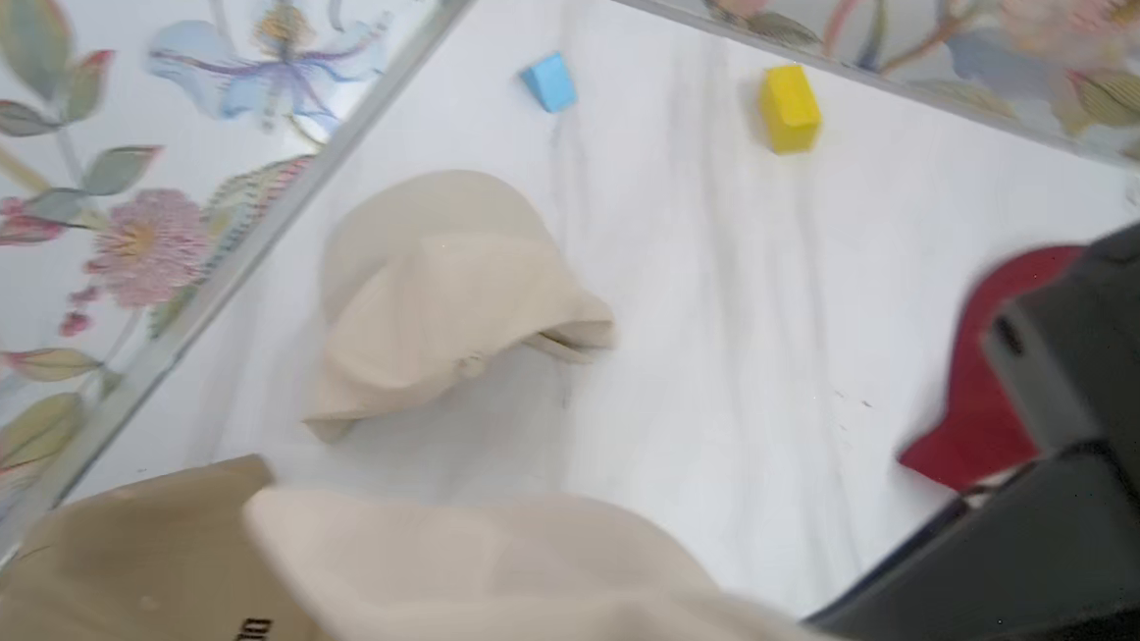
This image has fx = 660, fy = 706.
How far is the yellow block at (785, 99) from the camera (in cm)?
49.9
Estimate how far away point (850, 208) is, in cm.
50.4
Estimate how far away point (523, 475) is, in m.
0.430
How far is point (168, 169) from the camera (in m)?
0.484
